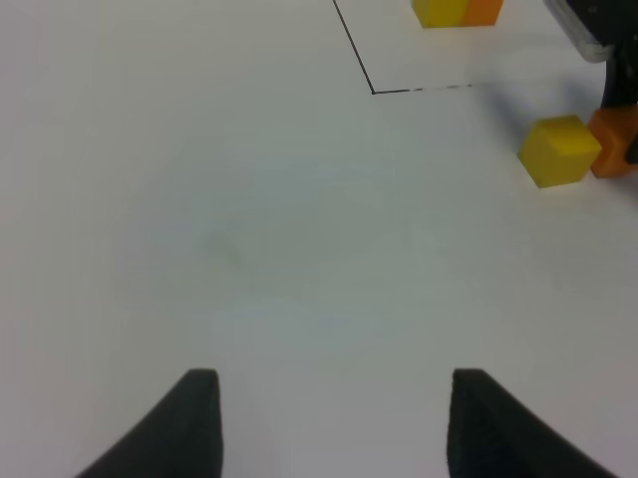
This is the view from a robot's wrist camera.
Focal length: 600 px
Which is nearer to us in this shot, the spot at x=418, y=457 or the spot at x=173, y=151? Tell me briefly.
=> Going with the spot at x=418, y=457.
Which is nearer to us in this shot, the spot at x=33, y=82 or the spot at x=118, y=401? Tell me briefly.
=> Going with the spot at x=118, y=401.
Which is nearer to us in this shot, the spot at x=142, y=308 or the spot at x=349, y=154? Tell me briefly.
=> Going with the spot at x=142, y=308.
